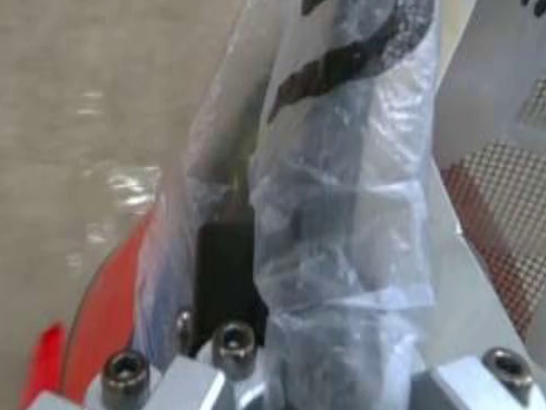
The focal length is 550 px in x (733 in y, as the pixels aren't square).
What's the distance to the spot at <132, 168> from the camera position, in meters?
0.528 meters

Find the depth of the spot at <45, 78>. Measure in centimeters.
53.1 centimeters

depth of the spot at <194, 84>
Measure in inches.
23.6 inches

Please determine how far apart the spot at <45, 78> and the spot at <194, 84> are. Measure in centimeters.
15.7 centimeters

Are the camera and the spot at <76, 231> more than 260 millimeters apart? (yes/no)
Yes

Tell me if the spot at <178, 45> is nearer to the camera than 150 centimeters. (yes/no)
Yes

